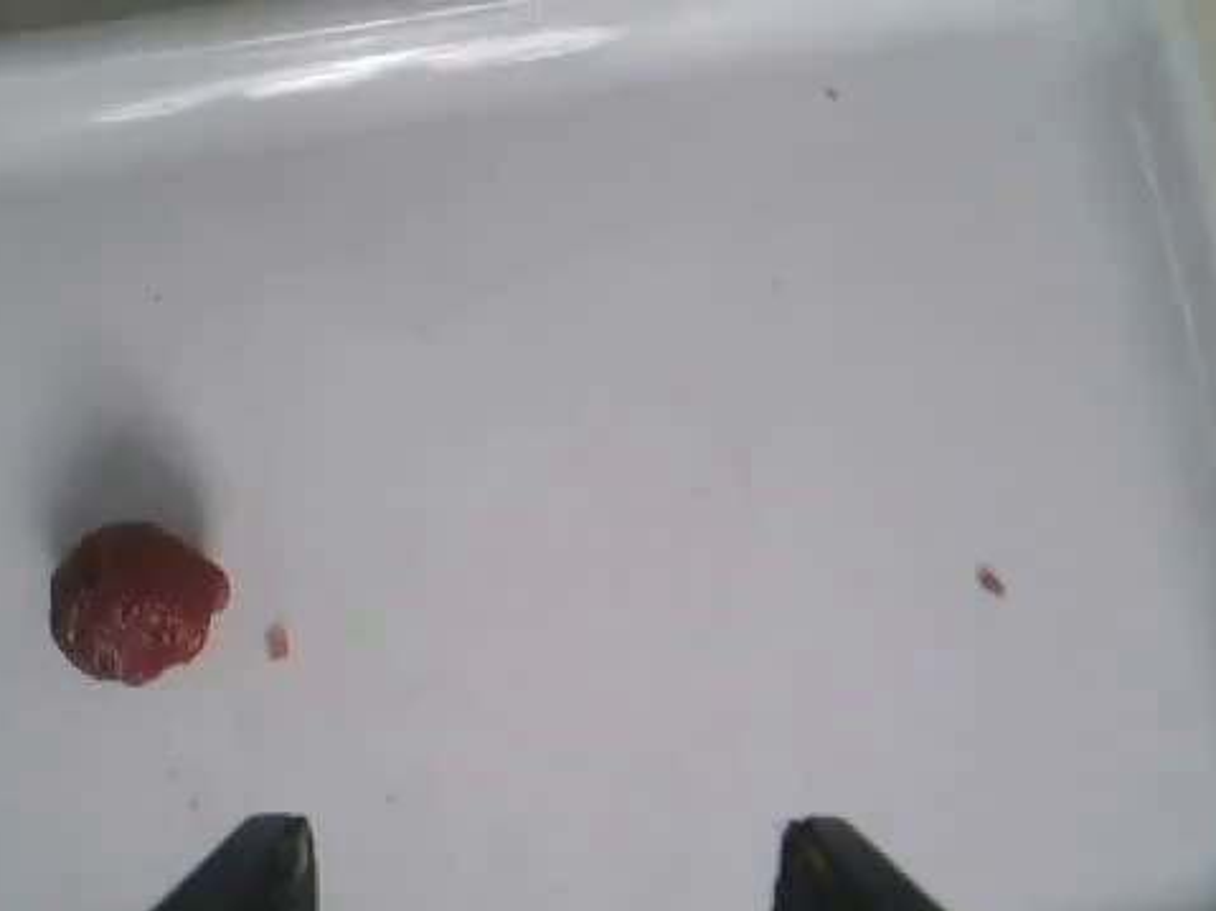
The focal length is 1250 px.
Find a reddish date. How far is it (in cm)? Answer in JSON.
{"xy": [138, 597], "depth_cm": 18.4}
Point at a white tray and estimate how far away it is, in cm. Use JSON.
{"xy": [608, 361], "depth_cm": 21.2}
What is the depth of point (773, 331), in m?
0.216
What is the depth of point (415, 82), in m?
0.210
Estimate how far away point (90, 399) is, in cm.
20.3
